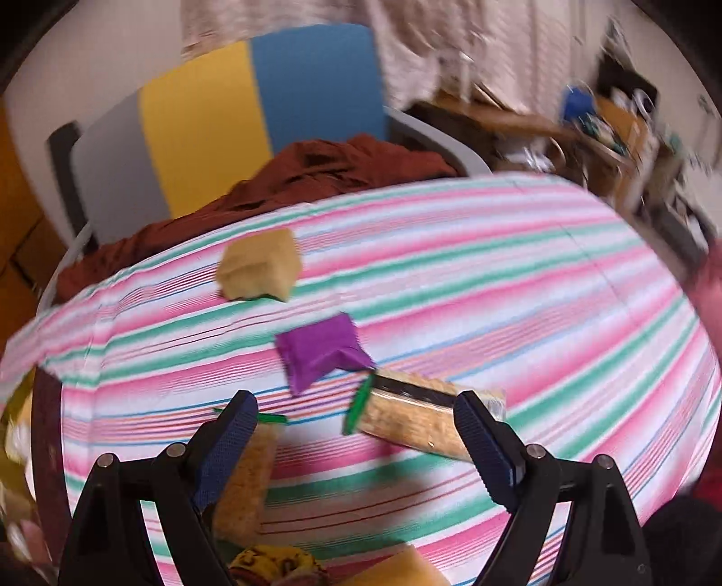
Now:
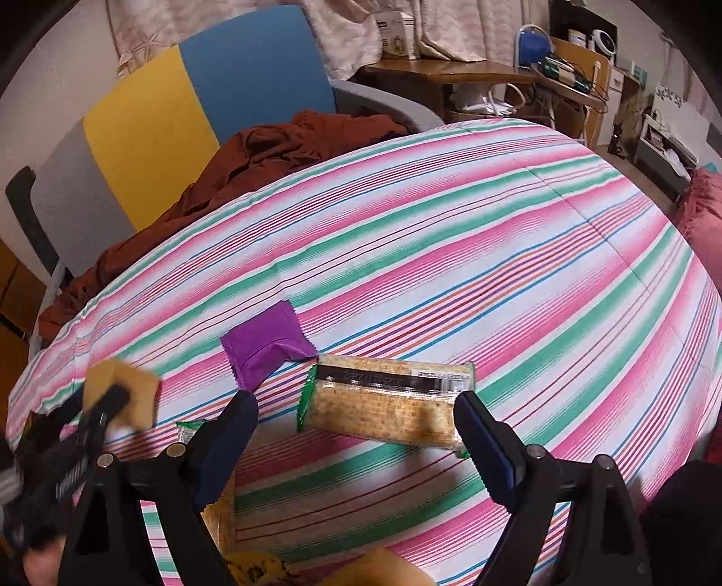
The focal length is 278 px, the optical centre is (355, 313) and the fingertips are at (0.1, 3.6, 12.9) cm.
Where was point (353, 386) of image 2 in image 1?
[405, 398]
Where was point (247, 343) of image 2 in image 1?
[307, 345]
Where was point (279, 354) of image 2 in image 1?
[336, 360]
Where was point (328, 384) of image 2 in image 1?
[382, 393]
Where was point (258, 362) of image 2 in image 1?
[317, 364]
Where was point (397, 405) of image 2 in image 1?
[443, 419]
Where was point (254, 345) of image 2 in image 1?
[313, 348]
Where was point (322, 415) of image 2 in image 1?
[374, 421]
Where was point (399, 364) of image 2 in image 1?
[447, 385]
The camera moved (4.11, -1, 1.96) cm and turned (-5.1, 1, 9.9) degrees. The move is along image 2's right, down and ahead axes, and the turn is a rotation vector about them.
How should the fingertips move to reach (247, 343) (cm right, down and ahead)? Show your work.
Same point in image 1: (307, 345)
Lens distortion: too large to triangulate
Estimated depth ≈ 18.3 cm
Right of the camera ≈ -7.5 cm
Down from the camera ≈ 2.1 cm
From the fingertips = (right, down, depth) - fingertips = (-7.5, 2.1, 18.3) - (0.1, 3.6, 12.9) = (-7.6, -1.5, 5.4) cm
Between the fingers? no
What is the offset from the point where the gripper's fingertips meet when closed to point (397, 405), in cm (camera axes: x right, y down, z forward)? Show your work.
Same point in image 1: (443, 419)
Lens distortion: too large to triangulate
Estimated depth ≈ 15.3 cm
Right of the camera ≈ 2.4 cm
Down from the camera ≈ 5.3 cm
From the fingertips = (right, down, depth) - fingertips = (2.4, 5.3, 15.3) - (0.1, 3.6, 12.9) = (2.3, 1.7, 2.4) cm
Between the fingers? no
